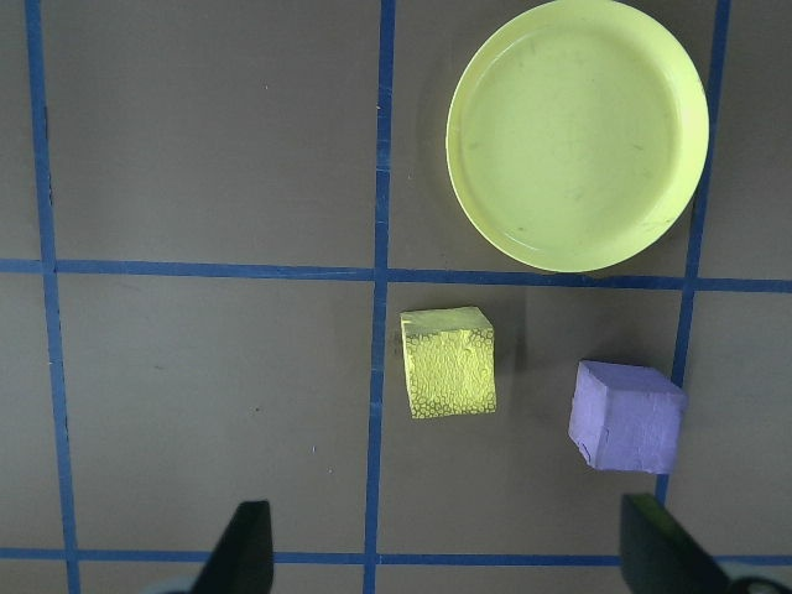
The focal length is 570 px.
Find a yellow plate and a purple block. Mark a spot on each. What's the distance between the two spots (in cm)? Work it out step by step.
Yellow plate: pixel (578, 126), depth ≈ 41.4 cm
Purple block: pixel (628, 408), depth ≈ 39.8 cm
Difference in the image plane ≈ 20.3 cm
Depth difference = 41.4 − 39.8 = 1.6 cm
Straight-line distance = √(difference in the image plane² + depth difference²) = √(20.3² + 1.6²) = 20.4 cm
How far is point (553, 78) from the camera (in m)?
0.406
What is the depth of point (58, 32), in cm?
39.2
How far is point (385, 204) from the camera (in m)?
0.423
